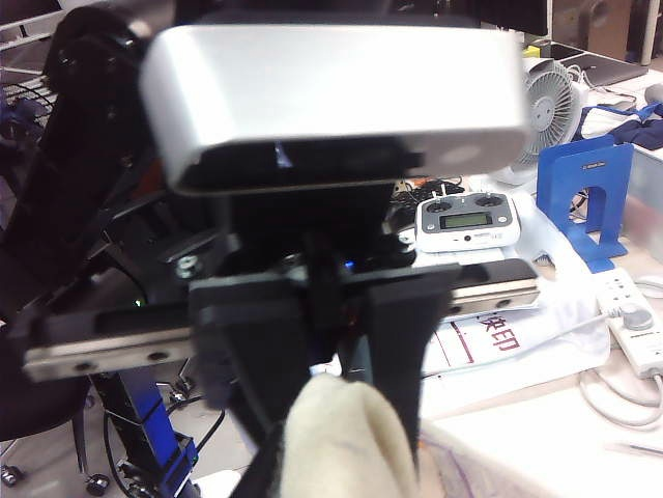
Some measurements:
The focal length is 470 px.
Please determine how far apart the spot at pixel (599, 394) and the spot at pixel (615, 424) are. Answer in millimeters.
Answer:
46 mm
Can you tell me which is farther away, the spot at pixel (525, 422) or the spot at pixel (405, 160)?
Answer:
the spot at pixel (525, 422)
closer one? the spot at pixel (569, 469) / the spot at pixel (501, 244)
Answer:
the spot at pixel (569, 469)
Estimate, in the real 3D scene, the distance from the spot at pixel (525, 422) to the spot at pixel (66, 80). Answer in millimeters.
Answer:
632 mm
closest to cam between the spot at pixel (66, 80) and the spot at pixel (599, 394)?
Answer:
the spot at pixel (66, 80)
